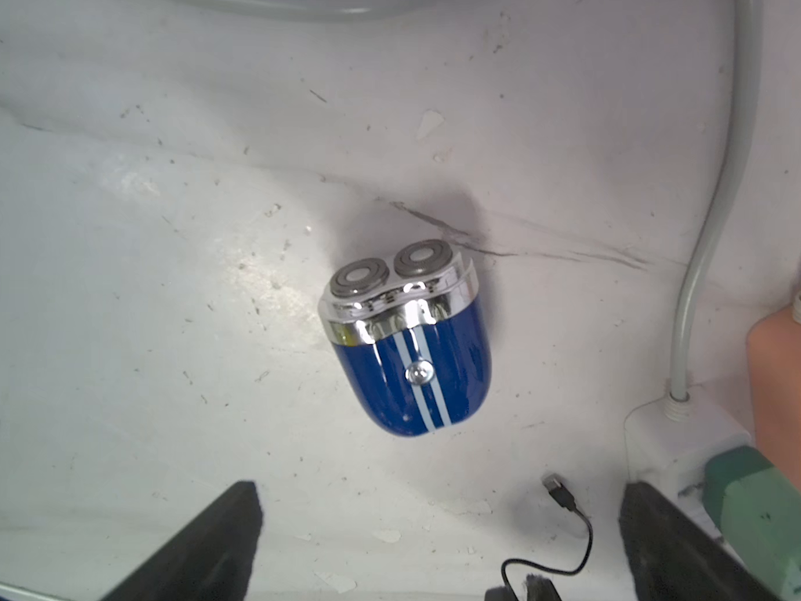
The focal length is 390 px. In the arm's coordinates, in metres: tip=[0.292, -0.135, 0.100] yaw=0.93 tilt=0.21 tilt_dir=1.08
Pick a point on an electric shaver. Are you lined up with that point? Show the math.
Electric shaver: at (411, 351)
Going straight down, the gripper lands at: (420, 378)
Gap right in the picture: about -0.003 m
Gap up in the picture: about 0.010 m
Picture right, in the arm's axes = (cos(yaw), sin(yaw)) = (cos(0.93), sin(0.93)) = (0.598, 0.802)
Picture up, in the arm's axes = (-sin(yaw), cos(yaw)) = (-0.802, 0.598)
Move = gap right * picture right + gap up * picture up = -0.003 * (0.598, 0.802) + 0.010 * (-0.802, 0.598) = (-0.010, 0.004) m
Target = tip + move = (0.292, -0.135) + (-0.010, 0.004) = (0.282, -0.131) m
Distance to move = sqrt((-0.010)^2 + 0.004^2) = 0.011 m
Lined up (within 0.02 m)? 0.011 < 0.02, so yes
